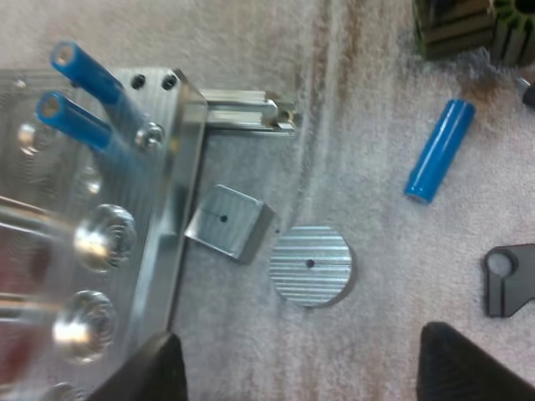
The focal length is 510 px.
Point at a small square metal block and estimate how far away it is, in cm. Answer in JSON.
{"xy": [230, 220], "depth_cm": 31.8}
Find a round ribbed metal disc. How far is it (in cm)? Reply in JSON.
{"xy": [311, 264], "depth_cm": 29.8}
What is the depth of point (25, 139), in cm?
34.0
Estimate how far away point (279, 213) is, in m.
0.341
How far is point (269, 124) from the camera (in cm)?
34.0
